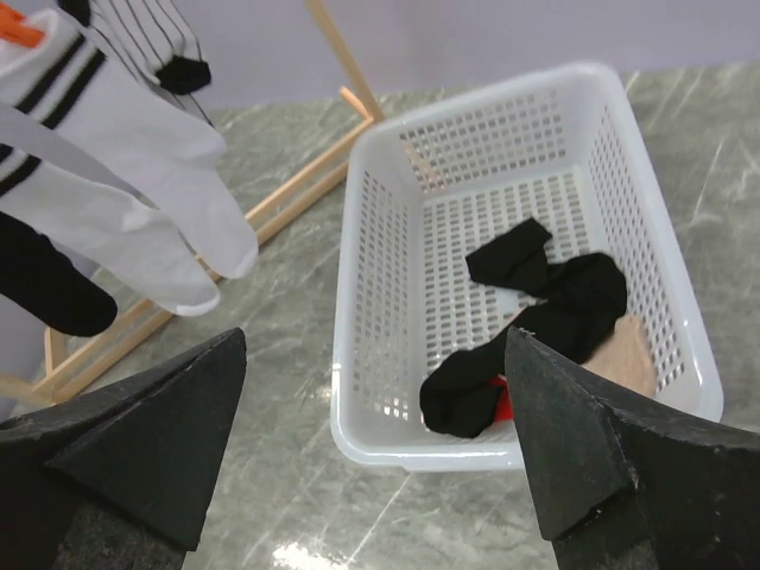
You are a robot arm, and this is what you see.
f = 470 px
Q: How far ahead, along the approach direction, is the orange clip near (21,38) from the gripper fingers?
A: 245 mm
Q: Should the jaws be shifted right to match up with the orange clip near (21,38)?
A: Nope
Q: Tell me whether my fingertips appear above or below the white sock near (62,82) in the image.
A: Below
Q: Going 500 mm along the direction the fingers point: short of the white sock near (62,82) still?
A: Nope
